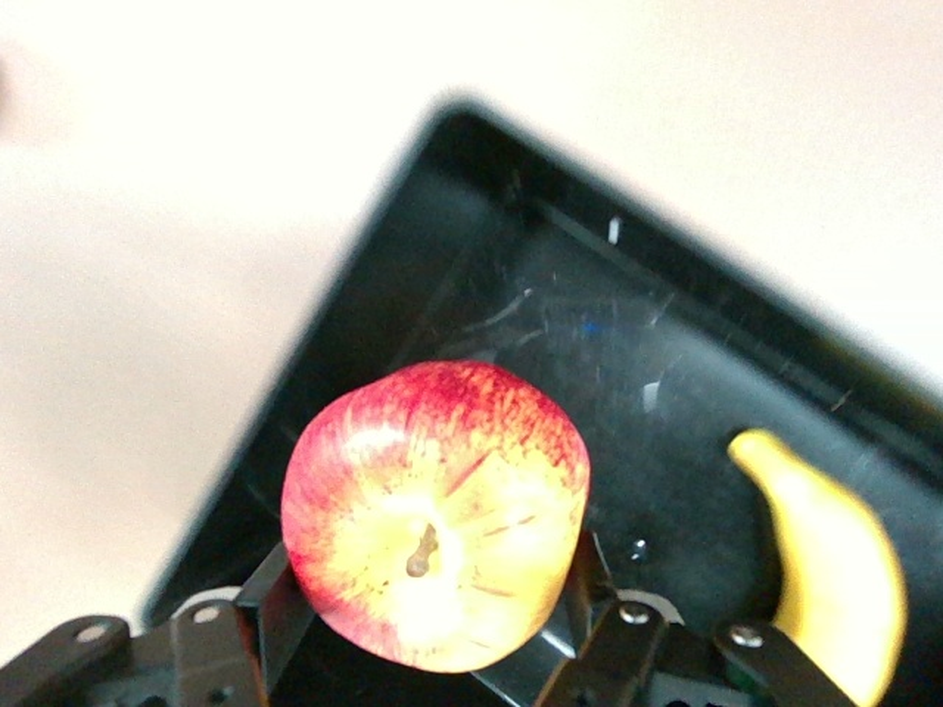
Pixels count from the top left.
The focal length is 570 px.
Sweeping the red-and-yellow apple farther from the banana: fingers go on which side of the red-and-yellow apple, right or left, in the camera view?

right

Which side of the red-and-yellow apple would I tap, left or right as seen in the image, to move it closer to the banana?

left

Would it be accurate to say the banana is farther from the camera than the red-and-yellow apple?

yes

